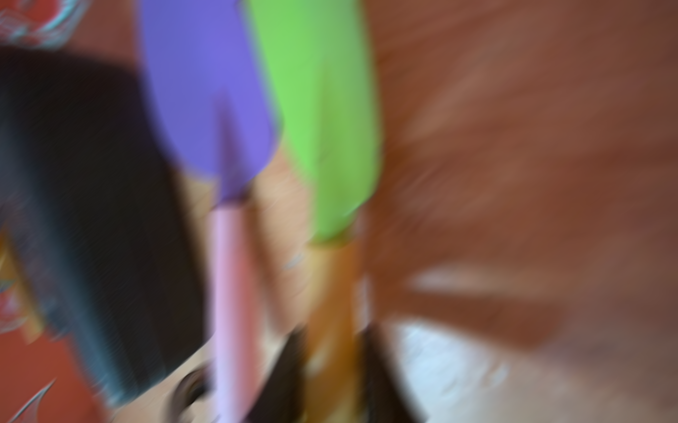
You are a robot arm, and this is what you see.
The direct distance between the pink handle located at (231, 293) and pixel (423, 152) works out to 0.108 m.
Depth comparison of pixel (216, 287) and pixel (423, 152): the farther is pixel (216, 287).
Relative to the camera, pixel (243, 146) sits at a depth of 0.117 m.
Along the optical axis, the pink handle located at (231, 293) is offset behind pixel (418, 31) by 0.049 m.
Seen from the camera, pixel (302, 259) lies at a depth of 0.119 m.
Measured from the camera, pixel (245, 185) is 0.125 m away.
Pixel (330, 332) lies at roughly 0.069 m from the camera.
